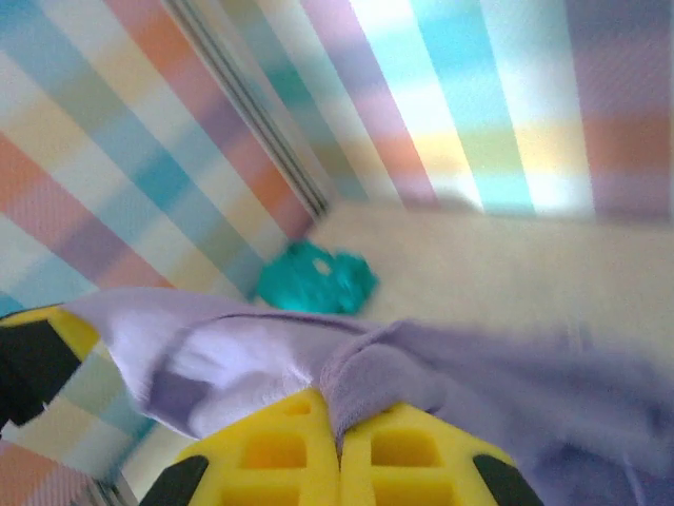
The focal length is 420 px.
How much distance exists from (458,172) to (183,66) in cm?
54.1

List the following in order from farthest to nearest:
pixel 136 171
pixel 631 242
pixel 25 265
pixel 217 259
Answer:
1. pixel 217 259
2. pixel 136 171
3. pixel 25 265
4. pixel 631 242

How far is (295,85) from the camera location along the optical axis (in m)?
0.77

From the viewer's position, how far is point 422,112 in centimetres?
64.9

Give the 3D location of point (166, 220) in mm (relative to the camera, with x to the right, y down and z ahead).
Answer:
(-314, -64, 785)

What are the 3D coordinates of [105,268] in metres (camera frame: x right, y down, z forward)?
(-0.396, 0.024, 0.719)

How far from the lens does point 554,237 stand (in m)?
0.61

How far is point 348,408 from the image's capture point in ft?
0.25

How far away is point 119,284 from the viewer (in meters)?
0.74

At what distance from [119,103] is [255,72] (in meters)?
0.26

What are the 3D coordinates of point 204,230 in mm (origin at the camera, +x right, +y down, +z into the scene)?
(-259, -49, 842)

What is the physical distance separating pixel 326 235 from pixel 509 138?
435mm

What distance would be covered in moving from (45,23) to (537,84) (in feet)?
2.33

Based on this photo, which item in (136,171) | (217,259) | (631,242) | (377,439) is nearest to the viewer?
(377,439)

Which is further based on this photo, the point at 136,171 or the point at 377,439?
the point at 136,171

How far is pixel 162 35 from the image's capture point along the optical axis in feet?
2.42

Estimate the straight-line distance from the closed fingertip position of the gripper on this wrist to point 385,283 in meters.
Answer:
0.64

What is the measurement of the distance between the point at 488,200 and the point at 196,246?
1.840 feet

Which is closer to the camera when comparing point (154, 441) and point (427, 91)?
point (427, 91)

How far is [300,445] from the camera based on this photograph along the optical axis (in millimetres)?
70

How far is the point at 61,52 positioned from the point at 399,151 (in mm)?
568

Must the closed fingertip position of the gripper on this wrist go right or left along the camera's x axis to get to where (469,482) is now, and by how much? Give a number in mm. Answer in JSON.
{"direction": "right", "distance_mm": 17}

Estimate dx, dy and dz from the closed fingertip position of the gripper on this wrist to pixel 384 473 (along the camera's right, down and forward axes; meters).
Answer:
(0.006, -0.004, -0.034)

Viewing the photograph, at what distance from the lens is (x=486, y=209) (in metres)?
0.73

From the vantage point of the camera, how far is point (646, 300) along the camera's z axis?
487 millimetres

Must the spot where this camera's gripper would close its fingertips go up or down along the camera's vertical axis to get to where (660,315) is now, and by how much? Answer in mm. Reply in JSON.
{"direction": "down", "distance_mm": 35}

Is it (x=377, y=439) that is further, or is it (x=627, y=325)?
(x=627, y=325)
